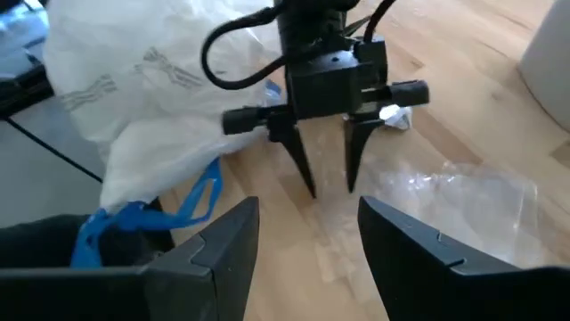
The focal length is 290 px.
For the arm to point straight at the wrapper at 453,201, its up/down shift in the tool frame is 3.6 inches down.
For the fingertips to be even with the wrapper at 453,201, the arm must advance 6.9 inches.
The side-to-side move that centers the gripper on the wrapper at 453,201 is 6.6 inches to the right.
